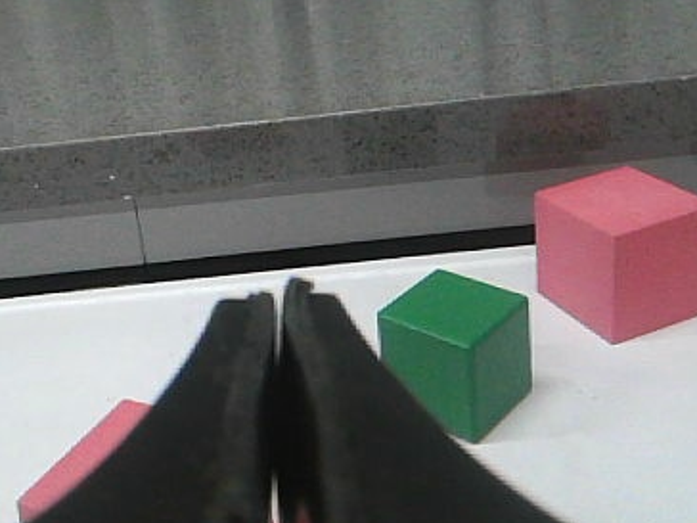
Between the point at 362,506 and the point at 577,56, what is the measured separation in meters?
0.546

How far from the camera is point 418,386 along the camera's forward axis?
43.1 cm

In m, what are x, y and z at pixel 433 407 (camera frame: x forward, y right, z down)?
(0.430, 0.037, 0.063)

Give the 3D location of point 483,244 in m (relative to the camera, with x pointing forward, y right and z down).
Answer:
(0.583, 0.082, -0.011)

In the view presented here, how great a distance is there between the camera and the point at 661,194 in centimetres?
48.6

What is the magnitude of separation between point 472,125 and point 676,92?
113mm

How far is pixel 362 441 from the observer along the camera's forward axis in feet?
0.277

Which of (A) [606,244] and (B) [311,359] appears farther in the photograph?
(A) [606,244]

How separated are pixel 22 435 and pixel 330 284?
190mm

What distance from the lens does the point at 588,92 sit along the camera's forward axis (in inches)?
20.81

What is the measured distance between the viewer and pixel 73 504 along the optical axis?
0.238 feet

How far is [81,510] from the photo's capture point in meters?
0.072

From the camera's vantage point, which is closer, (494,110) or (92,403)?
(92,403)

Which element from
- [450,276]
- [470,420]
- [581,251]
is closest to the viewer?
[470,420]

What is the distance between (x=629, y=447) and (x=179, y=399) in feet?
1.172

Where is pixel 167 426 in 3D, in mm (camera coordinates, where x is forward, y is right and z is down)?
(87, -17, 15)

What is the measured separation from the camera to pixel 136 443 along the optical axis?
0.084 m

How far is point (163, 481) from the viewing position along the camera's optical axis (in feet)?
0.253

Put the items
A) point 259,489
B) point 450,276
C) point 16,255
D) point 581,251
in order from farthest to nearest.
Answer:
1. point 16,255
2. point 581,251
3. point 450,276
4. point 259,489

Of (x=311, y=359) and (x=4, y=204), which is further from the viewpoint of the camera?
(x=4, y=204)

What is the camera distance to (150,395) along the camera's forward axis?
47.3cm

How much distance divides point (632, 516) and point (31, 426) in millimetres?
270

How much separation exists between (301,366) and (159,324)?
17.28 inches
